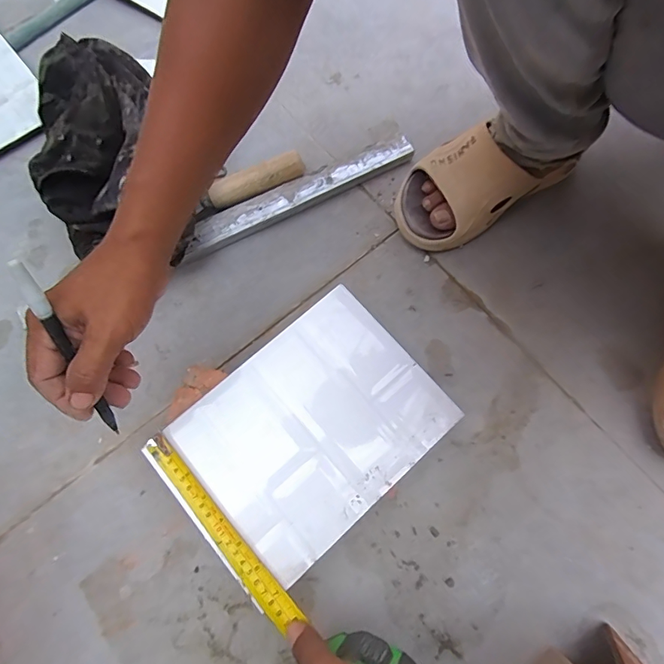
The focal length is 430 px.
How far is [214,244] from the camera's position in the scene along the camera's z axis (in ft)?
1.693

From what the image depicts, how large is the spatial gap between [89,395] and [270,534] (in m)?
0.195

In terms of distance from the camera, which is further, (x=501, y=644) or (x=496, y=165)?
(x=496, y=165)

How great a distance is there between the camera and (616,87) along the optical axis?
13.54 inches

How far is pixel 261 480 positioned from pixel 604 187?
544 millimetres

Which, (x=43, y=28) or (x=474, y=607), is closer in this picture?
(x=474, y=607)

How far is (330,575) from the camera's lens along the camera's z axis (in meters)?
0.436

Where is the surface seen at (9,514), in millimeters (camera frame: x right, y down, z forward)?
(-328, 185, 445)

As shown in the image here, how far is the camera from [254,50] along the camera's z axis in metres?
0.301

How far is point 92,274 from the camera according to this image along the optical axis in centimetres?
29.1

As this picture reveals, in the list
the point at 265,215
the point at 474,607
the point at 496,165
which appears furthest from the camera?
the point at 265,215

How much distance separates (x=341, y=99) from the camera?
1.945 ft

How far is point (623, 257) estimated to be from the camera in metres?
0.534

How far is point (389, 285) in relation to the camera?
20.34 inches

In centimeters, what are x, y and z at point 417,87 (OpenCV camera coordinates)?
(12.0, -34.5, 60.3)

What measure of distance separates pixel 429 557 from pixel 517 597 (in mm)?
89

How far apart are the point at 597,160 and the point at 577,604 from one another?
50.8cm

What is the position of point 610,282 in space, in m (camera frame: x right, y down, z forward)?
(0.336, -0.060, 0.526)

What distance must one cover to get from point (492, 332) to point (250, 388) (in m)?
0.282

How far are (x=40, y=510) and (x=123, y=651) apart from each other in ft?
0.519

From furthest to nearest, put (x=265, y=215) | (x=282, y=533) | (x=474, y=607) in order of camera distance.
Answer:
(x=265, y=215), (x=474, y=607), (x=282, y=533)

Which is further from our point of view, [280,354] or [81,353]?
[280,354]

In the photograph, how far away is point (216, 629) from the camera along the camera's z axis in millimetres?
421
